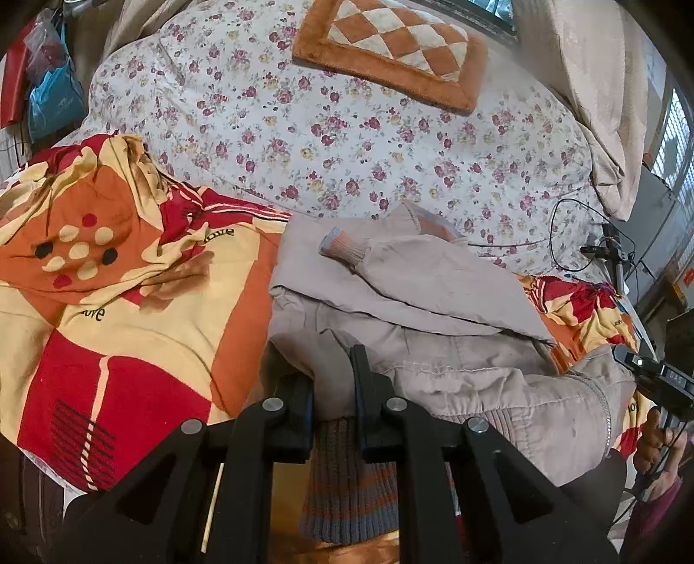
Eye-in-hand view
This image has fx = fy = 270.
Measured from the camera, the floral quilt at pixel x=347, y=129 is 0.45m away.
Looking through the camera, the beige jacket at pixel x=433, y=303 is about 0.32m away.
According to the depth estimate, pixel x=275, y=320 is 0.27m from the camera.
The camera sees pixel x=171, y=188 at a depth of 0.43m.
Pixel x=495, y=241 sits 0.52m from the camera.
